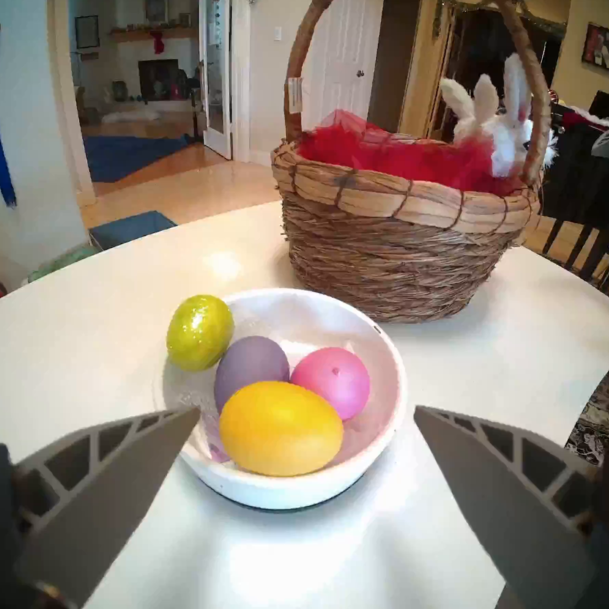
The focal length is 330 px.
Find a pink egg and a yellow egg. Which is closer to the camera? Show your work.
Pink egg: pixel (332, 372), depth ≈ 16.4 cm
Yellow egg: pixel (277, 429), depth ≈ 13.3 cm
Compare the depths: 13.3 < 16.4
Closer: yellow egg
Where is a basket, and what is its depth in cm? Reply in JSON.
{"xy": [405, 249], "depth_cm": 23.8}
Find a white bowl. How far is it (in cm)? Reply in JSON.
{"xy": [305, 320], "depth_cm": 24.0}
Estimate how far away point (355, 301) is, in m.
0.287
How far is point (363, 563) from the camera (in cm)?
15.4
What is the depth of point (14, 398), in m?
0.204
